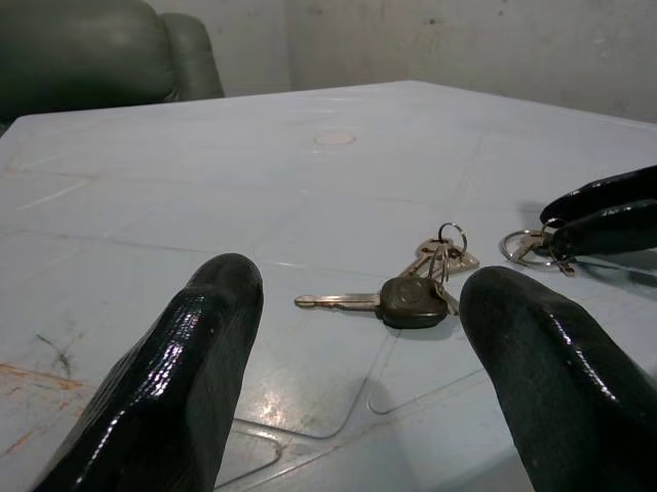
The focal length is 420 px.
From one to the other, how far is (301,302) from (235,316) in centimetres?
14.7

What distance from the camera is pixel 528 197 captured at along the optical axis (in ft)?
1.12

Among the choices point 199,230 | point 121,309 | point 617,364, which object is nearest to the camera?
point 617,364

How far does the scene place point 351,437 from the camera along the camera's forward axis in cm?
15.5

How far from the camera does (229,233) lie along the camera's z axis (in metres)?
0.30

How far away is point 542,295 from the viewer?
78 mm

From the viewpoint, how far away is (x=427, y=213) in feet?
1.05

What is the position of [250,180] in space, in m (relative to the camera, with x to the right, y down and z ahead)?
(-0.077, -0.059, 0.401)

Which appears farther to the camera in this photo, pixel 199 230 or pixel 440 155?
pixel 440 155

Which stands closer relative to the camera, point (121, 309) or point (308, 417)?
point (308, 417)

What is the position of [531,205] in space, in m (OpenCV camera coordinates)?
(0.154, -0.028, 0.325)

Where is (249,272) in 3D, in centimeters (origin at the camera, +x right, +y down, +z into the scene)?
(-1.9, 0.7, 9.7)

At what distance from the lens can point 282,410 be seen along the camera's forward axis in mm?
166

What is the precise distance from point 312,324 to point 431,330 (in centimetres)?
5.9

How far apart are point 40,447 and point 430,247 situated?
0.22 m

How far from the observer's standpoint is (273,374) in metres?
0.18

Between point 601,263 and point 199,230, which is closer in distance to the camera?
point 601,263

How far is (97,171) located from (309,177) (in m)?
0.23

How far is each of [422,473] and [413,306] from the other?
0.08 meters

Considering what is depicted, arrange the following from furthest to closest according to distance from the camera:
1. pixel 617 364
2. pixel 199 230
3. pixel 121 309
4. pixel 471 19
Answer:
pixel 471 19 → pixel 199 230 → pixel 121 309 → pixel 617 364

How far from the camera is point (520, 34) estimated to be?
86.0cm

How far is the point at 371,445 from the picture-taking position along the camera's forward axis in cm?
15.2

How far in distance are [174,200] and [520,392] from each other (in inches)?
13.33
